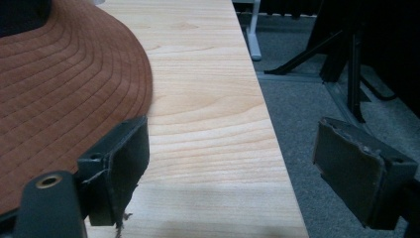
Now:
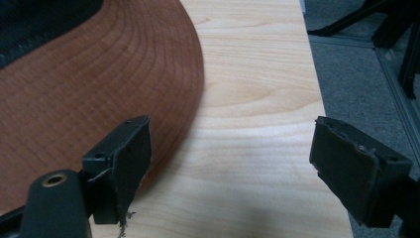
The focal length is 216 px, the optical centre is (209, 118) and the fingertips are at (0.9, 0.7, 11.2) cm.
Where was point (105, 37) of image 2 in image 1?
[42, 47]
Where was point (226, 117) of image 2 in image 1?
[173, 124]
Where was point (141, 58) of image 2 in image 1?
[82, 69]
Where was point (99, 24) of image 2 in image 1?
[37, 37]
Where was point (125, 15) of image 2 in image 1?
[72, 38]
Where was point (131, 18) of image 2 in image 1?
[78, 41]
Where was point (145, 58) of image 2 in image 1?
[87, 69]
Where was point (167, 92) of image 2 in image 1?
[111, 101]
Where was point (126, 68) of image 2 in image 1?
[62, 75]
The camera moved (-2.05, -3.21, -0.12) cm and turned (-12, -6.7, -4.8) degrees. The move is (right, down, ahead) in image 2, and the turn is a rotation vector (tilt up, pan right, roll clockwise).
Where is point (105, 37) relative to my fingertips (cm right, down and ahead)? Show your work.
Same point in image 1: (42, 47)
Lens distortion: small
Without the rotation = (42, 47) rotated by (12, 6.7, 4.8) degrees = (73, -13)
Parallax in y = -13 − 37 = -50 px
Pixels from centre = -13 − 118 = -131 px
Depth = (focal length × move down − pixels from centre × move ahead) ÷ parallax = (216 × (-3.21) − (-131) × (-0.12)) ÷ (-50) = (-693.36 − 15.72) ÷ (-50) = -709.08 ÷ (-50) = 14.2 cm
Right of the camera = (x − centre x) × depth ÷ focal length = (105 − 209) × 14.2 ÷ 216 = -6.8 cm
Down from the camera = (y − centre y) × depth ÷ focal length = (37 − 118) × 14.2 ÷ 216 = -5.3 cm
Offset = (right, down, depth) − fingertips = (-6.8, -5.3, 14.2) − (0.9, 0.7, 11.2) = (-7.7, -6.0, 3.0) cm
Between the fingers? no
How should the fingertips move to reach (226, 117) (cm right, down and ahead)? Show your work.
Same point in image 1: (173, 124)
Lens distortion: small
Without the rotation = (173, 124) rotated by (12, 6.7, 4.8) degrees = (200, 77)
Parallax in y = 77 − 117 = -40 px
Pixels from centre = 77 − 118 = -41 px
Depth = (focal length × move down − pixels from centre × move ahead) ÷ parallax = (216 × (-3.21) − (-41) × (-0.12)) ÷ (-40) = (-693.36 − 4.92) ÷ (-40) = -698.28 ÷ (-40) = 17.5 cm
Right of the camera = (x − centre x) × depth ÷ focal length = (226 − 209) × 17.5 ÷ 216 = 1.4 cm
Down from the camera = (y − centre y) × depth ÷ focal length = (117 − 118) × 17.5 ÷ 216 = -0.1 cm
Offset = (right, down, depth) − fingertips = (1.4, -0.1, 17.5) − (0.9, 0.7, 11.2) = (0.5, -0.8, 6.3) cm
Between the fingers? no
